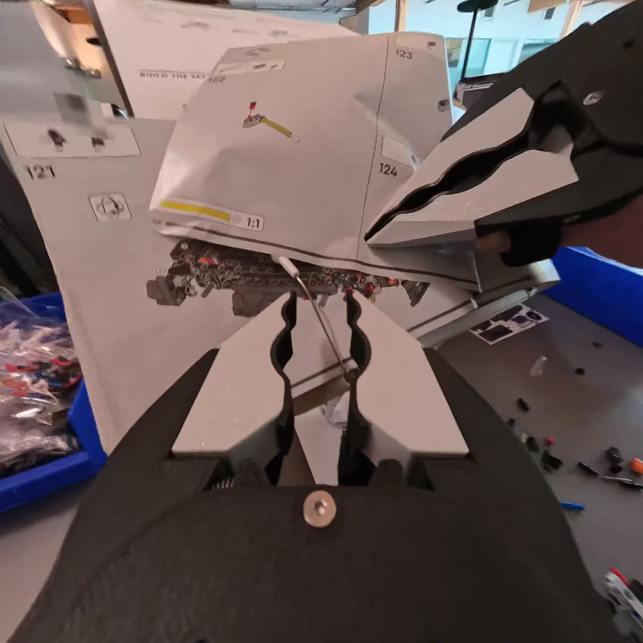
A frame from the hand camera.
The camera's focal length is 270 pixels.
1. The spot at pixel column 485, row 598: less than 8 centimetres from camera?
Yes.
2. Give the depth of the spot at pixel column 370, row 64 relative to the camera. [centimetres] No need to be exact.
19
3. The spot at pixel column 368, row 253 or the spot at pixel column 108, row 406, which one's closer?
spot at pixel column 108, row 406
4. The spot at pixel column 303, row 48 vs the spot at pixel column 310, row 334: is the first one nearer the camera?
No.
5. I need the actual distance from the spot at pixel column 368, row 253 to the spot at pixel column 108, row 406, not the on-screen one. [centimetres] No need to be exact.
17
6. how far is it the spot at pixel column 303, row 48 to the spot at pixel column 485, row 598
[centimetres] No need to be exact.
29
7. Give the 3D distance separating the spot at pixel column 370, row 64 and the spot at pixel column 310, row 334. [centimetres] No need to be exact.
19
8. depth of the spot at pixel column 78, row 454
[centimetres] No need to be exact.
27
